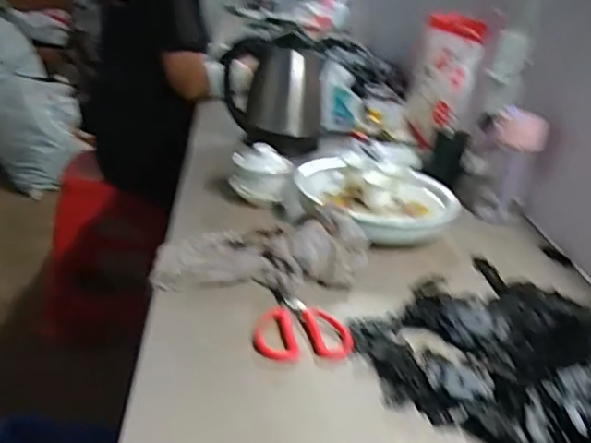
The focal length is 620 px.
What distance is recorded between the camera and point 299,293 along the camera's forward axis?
2.497ft

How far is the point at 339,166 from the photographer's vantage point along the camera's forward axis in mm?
1012

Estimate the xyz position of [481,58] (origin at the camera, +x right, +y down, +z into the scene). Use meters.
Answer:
(0.360, -0.315, 1.189)

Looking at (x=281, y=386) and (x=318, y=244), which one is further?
(x=318, y=244)

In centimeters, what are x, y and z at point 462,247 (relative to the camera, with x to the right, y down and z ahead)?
(24.3, 3.8, 89.1)

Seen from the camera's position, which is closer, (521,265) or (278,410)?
(278,410)

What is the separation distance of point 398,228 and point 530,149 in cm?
29.6

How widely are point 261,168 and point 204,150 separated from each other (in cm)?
26.6

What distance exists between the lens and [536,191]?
103.2 cm

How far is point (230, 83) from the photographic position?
138.8 centimetres

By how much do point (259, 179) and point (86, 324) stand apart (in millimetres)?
911

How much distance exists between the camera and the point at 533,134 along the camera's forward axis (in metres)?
0.976

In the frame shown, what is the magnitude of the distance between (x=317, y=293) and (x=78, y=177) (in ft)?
3.341

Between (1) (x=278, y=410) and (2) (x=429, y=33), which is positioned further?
(2) (x=429, y=33)

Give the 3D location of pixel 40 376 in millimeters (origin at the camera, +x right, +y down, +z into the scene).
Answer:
(-608, 371, 1526)

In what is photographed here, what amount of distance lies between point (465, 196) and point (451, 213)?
0.254 meters

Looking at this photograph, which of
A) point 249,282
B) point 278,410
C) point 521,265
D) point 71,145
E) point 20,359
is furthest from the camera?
point 71,145

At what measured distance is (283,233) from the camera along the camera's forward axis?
2.609 ft

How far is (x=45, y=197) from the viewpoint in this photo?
7.438ft

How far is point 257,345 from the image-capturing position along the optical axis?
639mm

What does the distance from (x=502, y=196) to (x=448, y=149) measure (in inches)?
6.71

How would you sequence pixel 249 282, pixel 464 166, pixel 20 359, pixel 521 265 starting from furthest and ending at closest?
pixel 20 359
pixel 464 166
pixel 521 265
pixel 249 282

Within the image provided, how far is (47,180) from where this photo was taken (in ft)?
7.505
